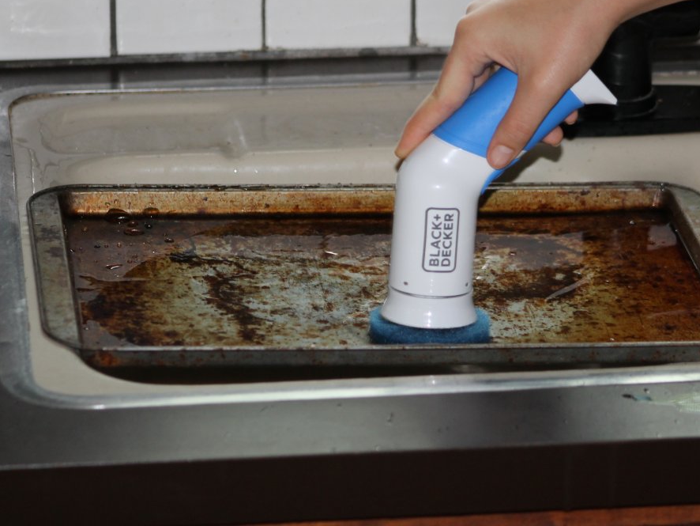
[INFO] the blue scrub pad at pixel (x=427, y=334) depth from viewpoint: 116 cm.
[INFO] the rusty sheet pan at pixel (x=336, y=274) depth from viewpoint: 128 cm.
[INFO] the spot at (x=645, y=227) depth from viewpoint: 138 cm.
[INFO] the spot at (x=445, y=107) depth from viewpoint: 112 cm.
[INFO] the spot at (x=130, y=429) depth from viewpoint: 96 cm.
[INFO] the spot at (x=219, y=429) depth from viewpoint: 96 cm.
